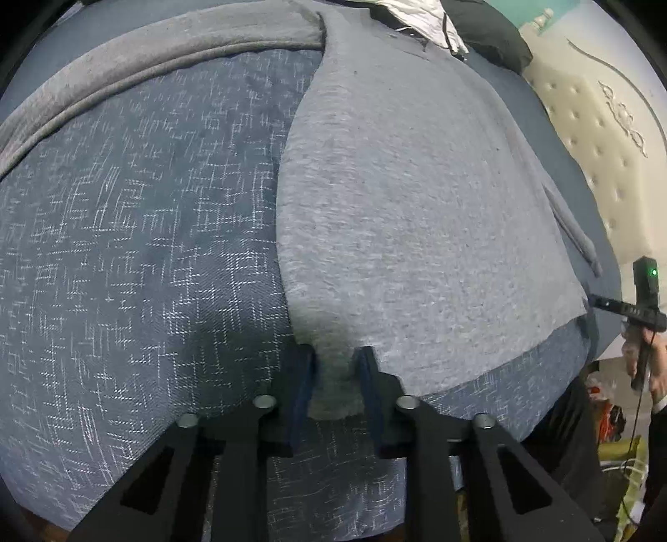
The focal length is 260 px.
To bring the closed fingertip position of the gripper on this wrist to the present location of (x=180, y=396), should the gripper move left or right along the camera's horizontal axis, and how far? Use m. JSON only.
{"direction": "left", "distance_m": 0.071}

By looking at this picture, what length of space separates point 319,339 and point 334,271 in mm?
34

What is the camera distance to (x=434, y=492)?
0.134 ft

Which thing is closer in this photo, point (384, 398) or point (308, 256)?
point (384, 398)

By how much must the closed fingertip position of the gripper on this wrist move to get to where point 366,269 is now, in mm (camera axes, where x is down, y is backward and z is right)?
(-41, -1, 14)

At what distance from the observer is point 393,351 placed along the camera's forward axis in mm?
127

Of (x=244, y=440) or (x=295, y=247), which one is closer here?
(x=244, y=440)

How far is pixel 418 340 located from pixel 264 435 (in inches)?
3.78

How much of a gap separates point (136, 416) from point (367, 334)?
120mm

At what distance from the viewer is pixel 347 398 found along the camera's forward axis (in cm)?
11.3

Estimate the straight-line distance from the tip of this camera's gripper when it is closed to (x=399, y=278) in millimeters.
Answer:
50

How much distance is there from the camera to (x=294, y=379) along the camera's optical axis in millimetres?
87

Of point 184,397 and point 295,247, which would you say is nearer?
point 184,397

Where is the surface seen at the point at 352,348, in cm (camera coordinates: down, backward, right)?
(3.1, -11.9, 0.6)

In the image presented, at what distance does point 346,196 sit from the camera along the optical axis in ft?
0.449

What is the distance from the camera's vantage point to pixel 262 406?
71 mm

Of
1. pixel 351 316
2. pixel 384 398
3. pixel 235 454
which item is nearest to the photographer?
pixel 235 454

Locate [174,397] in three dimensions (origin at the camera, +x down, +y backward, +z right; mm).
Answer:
(52, -91, -75)

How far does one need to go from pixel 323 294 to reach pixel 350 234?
3.5 cm

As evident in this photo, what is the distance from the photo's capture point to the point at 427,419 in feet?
0.223

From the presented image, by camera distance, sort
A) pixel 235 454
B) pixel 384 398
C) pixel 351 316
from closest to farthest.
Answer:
1. pixel 235 454
2. pixel 384 398
3. pixel 351 316

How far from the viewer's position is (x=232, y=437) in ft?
0.190

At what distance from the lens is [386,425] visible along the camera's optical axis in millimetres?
70

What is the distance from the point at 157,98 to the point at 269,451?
241mm

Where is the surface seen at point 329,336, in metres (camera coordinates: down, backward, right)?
(0.025, -0.117, -0.005)

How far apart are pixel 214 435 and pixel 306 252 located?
0.301ft
